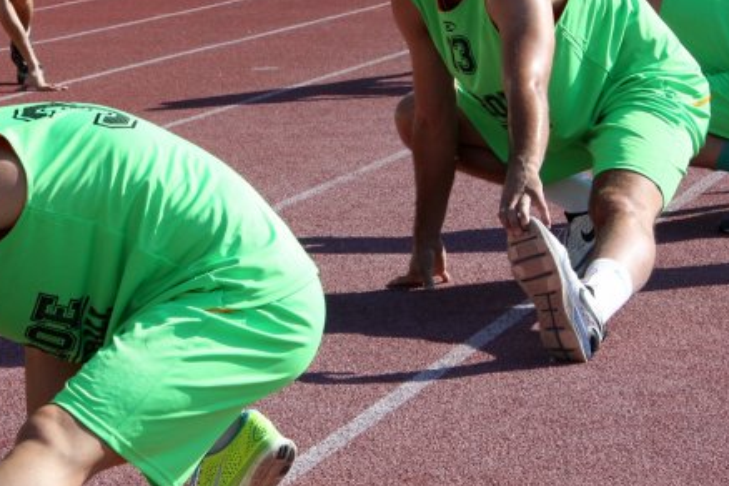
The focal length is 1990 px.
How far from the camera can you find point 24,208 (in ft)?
11.7

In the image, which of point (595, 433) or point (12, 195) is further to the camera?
point (595, 433)

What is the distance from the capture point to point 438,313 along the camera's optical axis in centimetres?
600

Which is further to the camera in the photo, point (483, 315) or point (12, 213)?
point (483, 315)

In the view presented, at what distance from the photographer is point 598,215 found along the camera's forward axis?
5.62 metres

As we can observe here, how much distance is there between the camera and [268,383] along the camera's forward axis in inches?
150

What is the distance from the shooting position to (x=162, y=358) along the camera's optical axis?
11.8 feet

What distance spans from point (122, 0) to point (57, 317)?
44.4 feet

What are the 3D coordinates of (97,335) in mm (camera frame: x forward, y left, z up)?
(3806, 513, -178)

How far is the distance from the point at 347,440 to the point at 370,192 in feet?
11.0

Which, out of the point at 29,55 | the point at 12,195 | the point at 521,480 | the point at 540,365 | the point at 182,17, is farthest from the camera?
the point at 182,17

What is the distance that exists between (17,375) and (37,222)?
1.90 metres

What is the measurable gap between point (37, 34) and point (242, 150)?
5921 millimetres

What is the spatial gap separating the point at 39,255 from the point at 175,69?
8.78m

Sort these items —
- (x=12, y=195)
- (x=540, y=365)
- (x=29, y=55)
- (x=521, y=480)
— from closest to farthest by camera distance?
(x=12, y=195) → (x=521, y=480) → (x=540, y=365) → (x=29, y=55)

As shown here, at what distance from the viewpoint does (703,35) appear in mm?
6985

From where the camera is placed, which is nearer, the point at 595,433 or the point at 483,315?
the point at 595,433

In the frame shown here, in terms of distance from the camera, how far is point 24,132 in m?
3.60

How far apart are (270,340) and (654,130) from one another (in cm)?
227

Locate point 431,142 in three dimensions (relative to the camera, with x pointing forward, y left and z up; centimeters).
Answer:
(608, -20, 31)

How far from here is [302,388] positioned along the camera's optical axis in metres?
5.20

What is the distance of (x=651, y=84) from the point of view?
5853mm

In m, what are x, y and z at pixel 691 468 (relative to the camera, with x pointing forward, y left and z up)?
(4.47, -0.72, -0.50)
